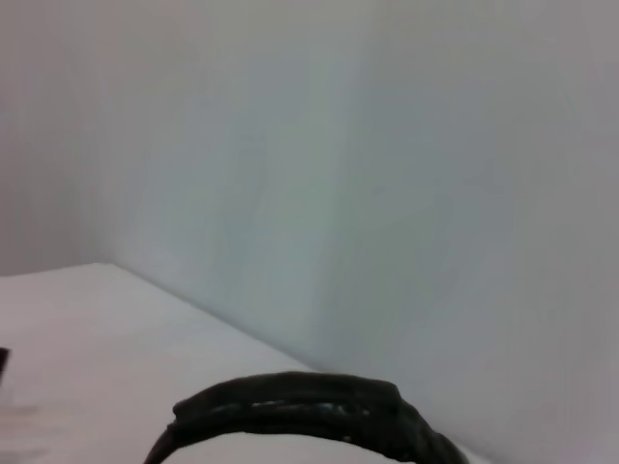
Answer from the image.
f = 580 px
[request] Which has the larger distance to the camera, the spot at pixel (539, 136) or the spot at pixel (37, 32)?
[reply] the spot at pixel (37, 32)
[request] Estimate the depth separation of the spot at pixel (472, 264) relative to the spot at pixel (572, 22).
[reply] 3.3 inches
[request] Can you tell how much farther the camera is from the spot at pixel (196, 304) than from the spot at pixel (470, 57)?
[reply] 11.9 inches
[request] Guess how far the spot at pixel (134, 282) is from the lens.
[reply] 33.2 inches
